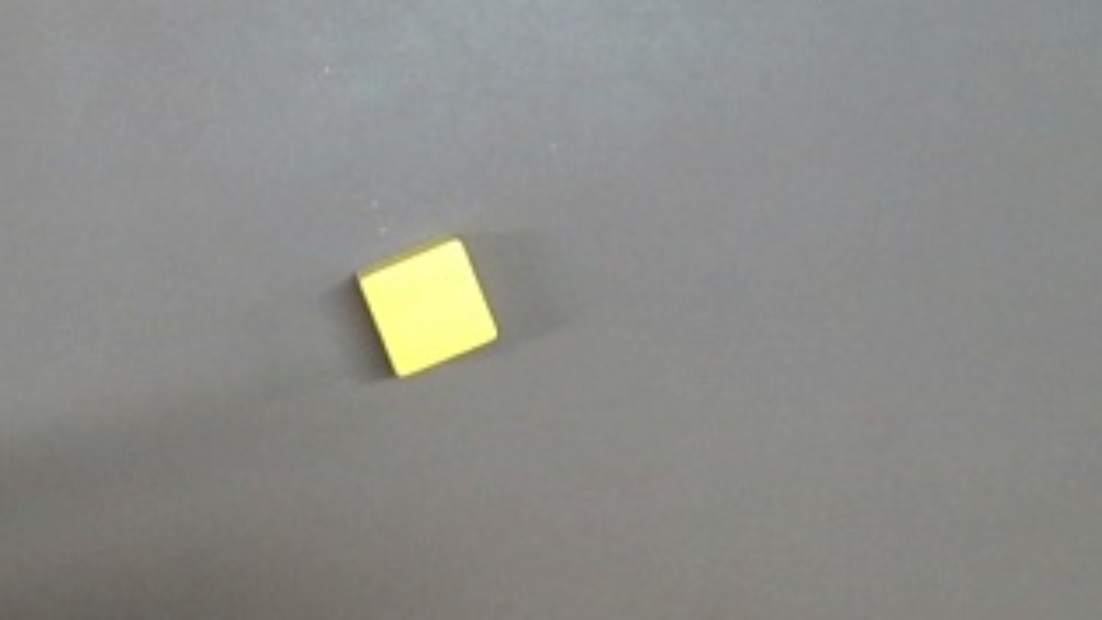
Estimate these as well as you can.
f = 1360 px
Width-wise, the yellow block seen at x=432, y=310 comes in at 0.053 m.
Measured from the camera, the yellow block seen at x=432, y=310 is 0.661 m away.
